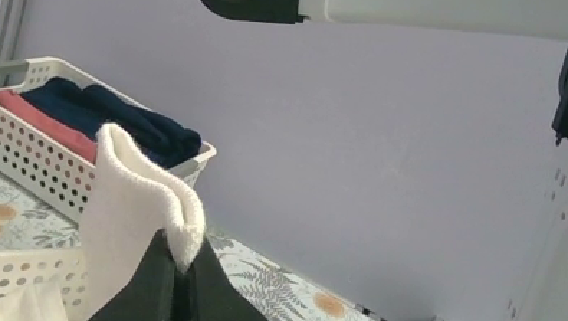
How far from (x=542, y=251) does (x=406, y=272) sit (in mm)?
417

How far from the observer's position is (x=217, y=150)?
0.870 metres

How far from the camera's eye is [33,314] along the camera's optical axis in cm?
49.1

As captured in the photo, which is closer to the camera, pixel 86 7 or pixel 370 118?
pixel 370 118

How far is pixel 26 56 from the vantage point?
91.3cm

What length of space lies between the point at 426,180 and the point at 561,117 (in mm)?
379

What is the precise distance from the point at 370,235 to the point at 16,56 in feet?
1.949

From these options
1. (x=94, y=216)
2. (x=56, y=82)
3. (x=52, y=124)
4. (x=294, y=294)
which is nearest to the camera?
(x=94, y=216)

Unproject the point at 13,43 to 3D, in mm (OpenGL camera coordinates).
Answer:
(-418, 181, -907)

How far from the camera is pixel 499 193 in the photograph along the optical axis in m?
0.791

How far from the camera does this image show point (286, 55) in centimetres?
81.2

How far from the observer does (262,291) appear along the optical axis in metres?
0.726

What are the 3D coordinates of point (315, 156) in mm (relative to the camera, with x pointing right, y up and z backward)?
(38, 6, -837)

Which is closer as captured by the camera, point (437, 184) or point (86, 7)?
point (437, 184)

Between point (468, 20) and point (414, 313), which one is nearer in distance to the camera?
point (468, 20)

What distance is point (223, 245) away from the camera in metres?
0.783

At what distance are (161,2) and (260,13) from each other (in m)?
0.516

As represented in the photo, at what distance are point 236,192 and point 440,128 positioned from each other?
285mm

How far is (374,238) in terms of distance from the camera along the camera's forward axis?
84.5 centimetres

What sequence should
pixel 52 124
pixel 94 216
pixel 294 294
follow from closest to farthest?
pixel 94 216 → pixel 52 124 → pixel 294 294

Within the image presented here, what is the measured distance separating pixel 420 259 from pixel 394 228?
5.3 cm

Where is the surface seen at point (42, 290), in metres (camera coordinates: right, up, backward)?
(-0.205, -0.110, -0.499)

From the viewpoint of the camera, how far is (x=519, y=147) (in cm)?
77.1
